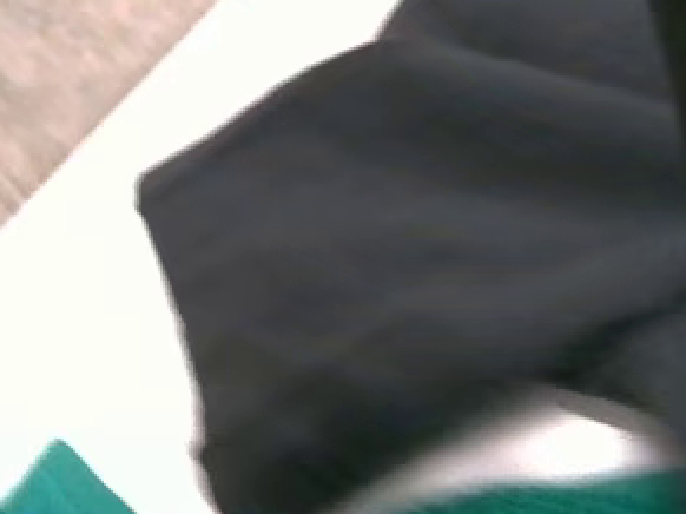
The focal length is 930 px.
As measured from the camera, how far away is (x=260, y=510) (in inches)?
12.04

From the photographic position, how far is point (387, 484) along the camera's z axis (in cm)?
28.3

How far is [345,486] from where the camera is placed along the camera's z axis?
29.2 cm

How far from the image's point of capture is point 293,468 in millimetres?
306

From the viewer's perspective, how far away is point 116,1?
2.261ft

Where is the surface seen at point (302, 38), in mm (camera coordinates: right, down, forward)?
(-26, -139, 584)

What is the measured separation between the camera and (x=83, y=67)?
67.9 cm

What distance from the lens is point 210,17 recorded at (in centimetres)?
72.4

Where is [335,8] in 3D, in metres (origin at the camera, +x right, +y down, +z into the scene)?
(-0.005, -0.159, 0.585)

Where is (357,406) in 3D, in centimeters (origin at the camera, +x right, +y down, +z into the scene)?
(0.4, 4.8, 30.4)

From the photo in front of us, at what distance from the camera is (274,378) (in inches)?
13.19

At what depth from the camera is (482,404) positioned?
280 millimetres
